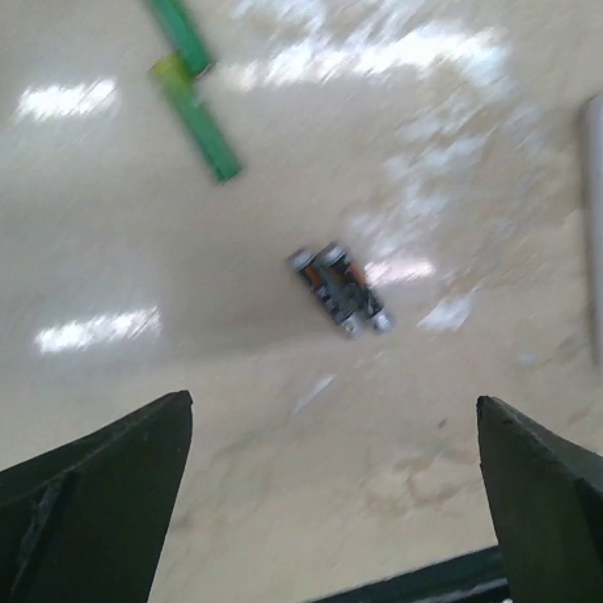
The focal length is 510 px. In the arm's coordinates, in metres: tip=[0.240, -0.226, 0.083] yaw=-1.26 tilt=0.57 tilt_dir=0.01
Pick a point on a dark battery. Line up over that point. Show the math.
Dark battery: pixel (321, 282)
Going straight down, the gripper lands at: (306, 327)
Offset right in the image ~ 0.005 m
Offset up in the image ~ 0.020 m
Image right, in the arm's axes = (cos(yaw), sin(yaw)) = (cos(-1.26), sin(-1.26)) = (0.306, -0.952)
Image up, in the arm's axes = (-sin(yaw), cos(yaw)) = (0.952, 0.306)
Move = offset right * image right + offset up * image up = 0.005 * (0.306, -0.952) + 0.020 * (0.952, 0.306) = (0.021, 0.001) m
Goal = tip + move = (0.240, -0.226) + (0.021, 0.001) = (0.261, -0.225) m
Length of the move = sqrt(0.021**2 + 0.001**2) = 0.021 m
Lined up to begin with (within 0.02 m)? 0.021 >= 0.02, so no
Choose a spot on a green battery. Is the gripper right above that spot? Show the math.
Green battery: pixel (171, 75)
Going straight down, the gripper lands at: (306, 327)
Offset right in the image ~ -0.045 m
Offset up in the image ~ 0.094 m
Image right, in the arm's axes = (cos(yaw), sin(yaw)) = (cos(-1.26), sin(-1.26)) = (0.306, -0.952)
Image up, in the arm's axes = (-sin(yaw), cos(yaw)) = (0.952, 0.306)
Move = offset right * image right + offset up * image up = -0.045 * (0.306, -0.952) + 0.094 * (0.952, 0.306) = (0.076, 0.072) m
Goal = tip + move = (0.240, -0.226) + (0.076, 0.072) = (0.316, -0.154) m
Length of the move = sqrt(0.076**2 + 0.072**2) = 0.105 m
Lined up (within 0.02 m)? 0.105 >= 0.02, so no
